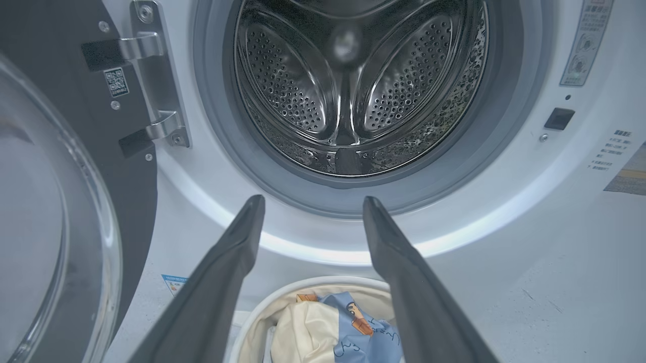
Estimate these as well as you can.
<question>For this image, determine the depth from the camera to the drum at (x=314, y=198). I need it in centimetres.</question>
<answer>35 cm.</answer>
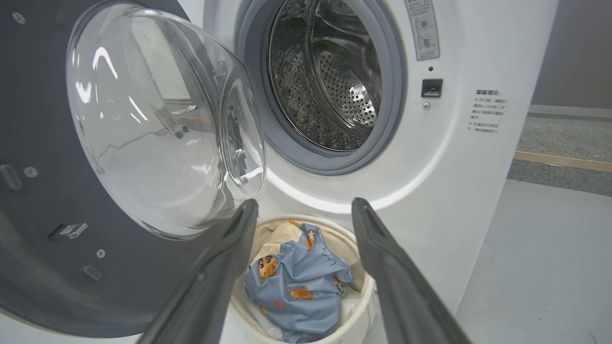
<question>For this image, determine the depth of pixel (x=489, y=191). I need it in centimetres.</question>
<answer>30 cm.</answer>
